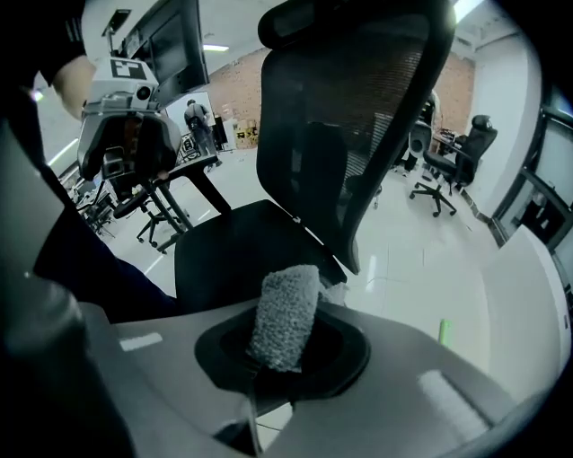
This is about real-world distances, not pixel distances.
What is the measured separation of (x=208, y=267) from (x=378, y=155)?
490 millimetres

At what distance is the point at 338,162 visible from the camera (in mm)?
213

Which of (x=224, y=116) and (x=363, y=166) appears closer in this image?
(x=363, y=166)

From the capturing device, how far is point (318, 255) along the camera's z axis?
38.3cm

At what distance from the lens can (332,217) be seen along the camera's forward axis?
0.260m

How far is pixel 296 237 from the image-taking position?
43.7 centimetres

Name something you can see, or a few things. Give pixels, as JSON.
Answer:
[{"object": "grey cloth", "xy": [285, 315]}]

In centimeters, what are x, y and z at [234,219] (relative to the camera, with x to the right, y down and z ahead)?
(-20.7, -3.8, 52.3)

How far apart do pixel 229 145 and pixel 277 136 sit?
13.689 ft

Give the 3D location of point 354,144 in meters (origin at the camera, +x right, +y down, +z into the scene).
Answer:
(0.106, -0.133, 0.178)

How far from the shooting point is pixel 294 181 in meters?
0.339

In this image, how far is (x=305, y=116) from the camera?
9.41 inches

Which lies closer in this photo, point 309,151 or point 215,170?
point 309,151

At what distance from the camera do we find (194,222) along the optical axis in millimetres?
1329

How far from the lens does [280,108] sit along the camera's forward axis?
0.956 feet

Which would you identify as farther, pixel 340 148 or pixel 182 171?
pixel 182 171

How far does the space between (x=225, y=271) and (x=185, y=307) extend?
0.549 ft

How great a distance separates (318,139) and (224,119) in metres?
4.438
